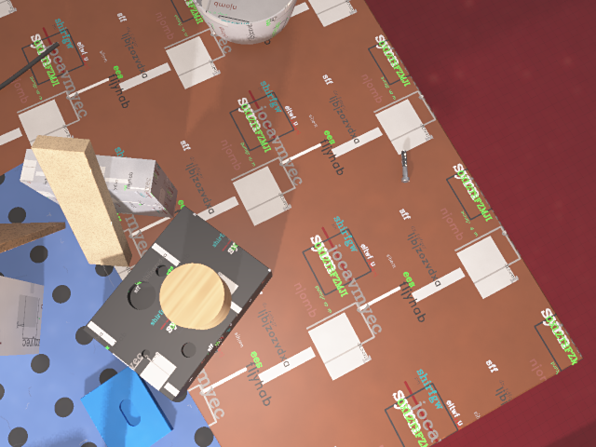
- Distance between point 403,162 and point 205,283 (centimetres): 26.3
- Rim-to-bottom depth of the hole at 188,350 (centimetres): 0.9
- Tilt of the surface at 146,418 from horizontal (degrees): 0
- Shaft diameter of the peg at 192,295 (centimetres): 5.3
